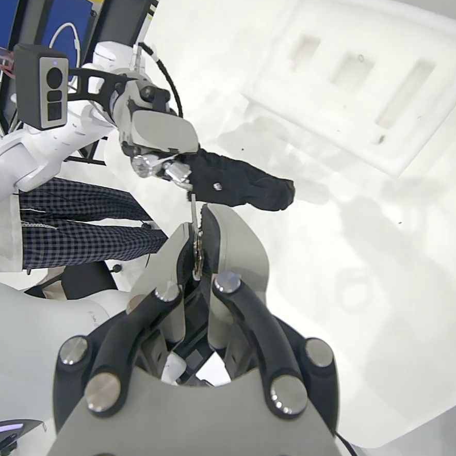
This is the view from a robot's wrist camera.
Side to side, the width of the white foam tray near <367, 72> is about 8.2 inches.
